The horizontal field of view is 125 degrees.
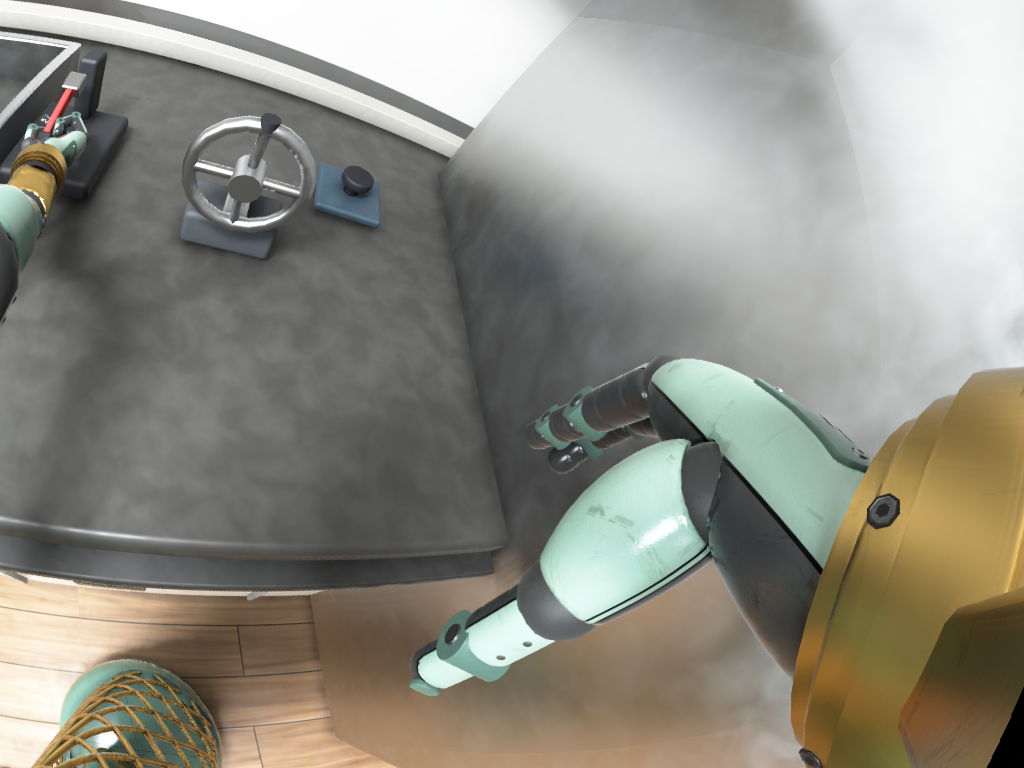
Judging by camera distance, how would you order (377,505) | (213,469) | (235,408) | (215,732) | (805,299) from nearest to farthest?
(805,299)
(213,469)
(235,408)
(377,505)
(215,732)

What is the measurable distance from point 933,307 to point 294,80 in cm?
97.9

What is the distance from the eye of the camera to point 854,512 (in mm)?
42

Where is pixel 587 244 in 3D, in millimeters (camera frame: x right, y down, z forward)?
(90, -166, 539)

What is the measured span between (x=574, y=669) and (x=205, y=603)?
103.4 cm

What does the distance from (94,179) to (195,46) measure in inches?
15.54

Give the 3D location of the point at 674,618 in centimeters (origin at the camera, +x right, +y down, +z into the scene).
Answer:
(15.0, 21.7, 38.0)

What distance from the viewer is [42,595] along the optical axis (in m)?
0.65

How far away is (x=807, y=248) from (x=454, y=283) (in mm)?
539

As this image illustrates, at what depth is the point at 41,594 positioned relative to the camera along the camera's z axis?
647mm

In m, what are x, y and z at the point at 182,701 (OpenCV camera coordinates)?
(-0.691, 0.666, 0.652)

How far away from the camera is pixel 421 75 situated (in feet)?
2.81

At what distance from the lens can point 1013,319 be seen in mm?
194

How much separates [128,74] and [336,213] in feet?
1.60

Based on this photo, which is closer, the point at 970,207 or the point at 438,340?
the point at 970,207

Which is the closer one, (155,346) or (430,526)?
(155,346)

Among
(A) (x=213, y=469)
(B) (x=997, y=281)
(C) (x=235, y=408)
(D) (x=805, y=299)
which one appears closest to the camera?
(B) (x=997, y=281)

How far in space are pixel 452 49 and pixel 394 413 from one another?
2.590ft

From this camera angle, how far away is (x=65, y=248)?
339 millimetres

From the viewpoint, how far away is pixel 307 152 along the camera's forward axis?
382mm

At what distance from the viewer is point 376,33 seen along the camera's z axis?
74.1 centimetres

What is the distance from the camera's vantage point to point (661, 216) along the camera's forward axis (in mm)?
460

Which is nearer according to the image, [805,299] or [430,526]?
[805,299]
